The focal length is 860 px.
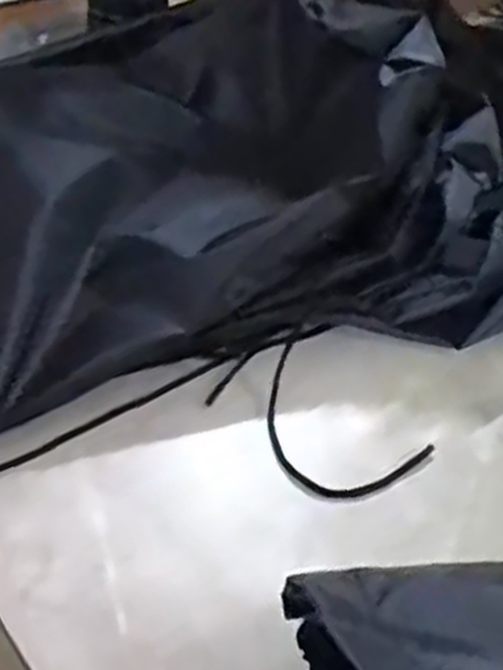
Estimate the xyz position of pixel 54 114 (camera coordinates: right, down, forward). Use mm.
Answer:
(-147, -165, 636)

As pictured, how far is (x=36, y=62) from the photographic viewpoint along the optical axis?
0.671 meters

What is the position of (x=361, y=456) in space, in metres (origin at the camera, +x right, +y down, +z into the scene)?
(0.064, 0.071, 0.506)

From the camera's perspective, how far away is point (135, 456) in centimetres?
50.1

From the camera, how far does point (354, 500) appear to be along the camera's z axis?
0.488 metres

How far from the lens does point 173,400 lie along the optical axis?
0.529 metres

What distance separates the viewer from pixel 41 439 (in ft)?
1.640

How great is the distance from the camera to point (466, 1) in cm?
99.9

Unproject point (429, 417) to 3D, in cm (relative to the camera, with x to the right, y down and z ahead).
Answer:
(11.1, 5.1, 53.3)

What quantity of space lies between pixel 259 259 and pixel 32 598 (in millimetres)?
240

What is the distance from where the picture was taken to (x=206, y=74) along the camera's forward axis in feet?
2.235

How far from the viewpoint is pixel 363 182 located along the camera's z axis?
56.2 cm

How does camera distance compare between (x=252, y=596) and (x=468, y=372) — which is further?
(x=468, y=372)

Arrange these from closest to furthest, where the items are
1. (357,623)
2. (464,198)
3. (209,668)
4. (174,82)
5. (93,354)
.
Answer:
(357,623) < (209,668) < (93,354) < (464,198) < (174,82)

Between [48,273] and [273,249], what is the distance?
5.61 inches

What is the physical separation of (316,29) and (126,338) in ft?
0.934

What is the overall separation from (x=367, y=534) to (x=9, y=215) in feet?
0.993

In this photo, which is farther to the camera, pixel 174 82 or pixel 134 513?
pixel 174 82

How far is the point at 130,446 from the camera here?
0.506 metres

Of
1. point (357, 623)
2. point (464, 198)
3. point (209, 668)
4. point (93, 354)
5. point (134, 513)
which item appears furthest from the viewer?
point (464, 198)

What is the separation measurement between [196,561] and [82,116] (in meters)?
0.356

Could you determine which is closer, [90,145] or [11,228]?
[11,228]

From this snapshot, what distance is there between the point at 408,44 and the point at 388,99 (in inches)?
2.05
